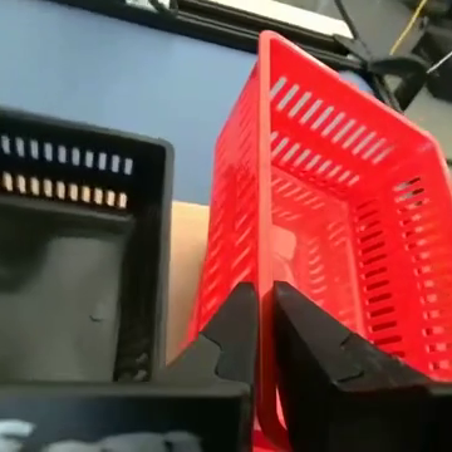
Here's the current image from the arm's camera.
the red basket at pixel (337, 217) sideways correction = 55 mm right
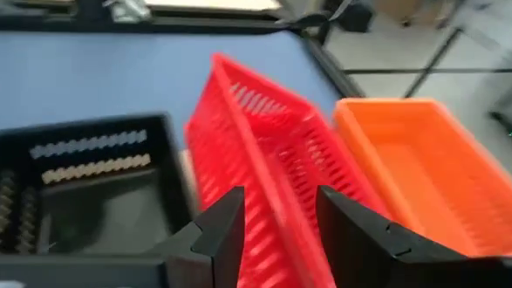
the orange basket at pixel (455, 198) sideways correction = 177 mm right
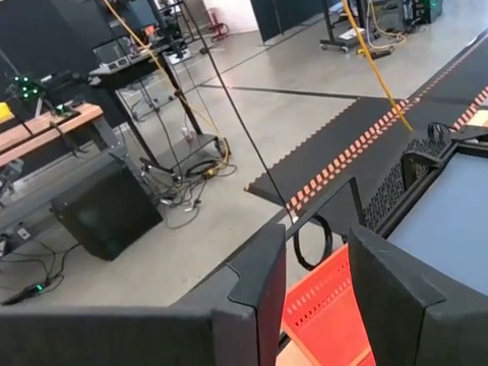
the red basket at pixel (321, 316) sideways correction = 28 mm right
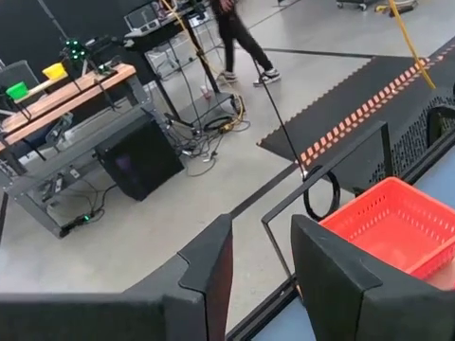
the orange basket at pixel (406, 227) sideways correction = 203 mm right
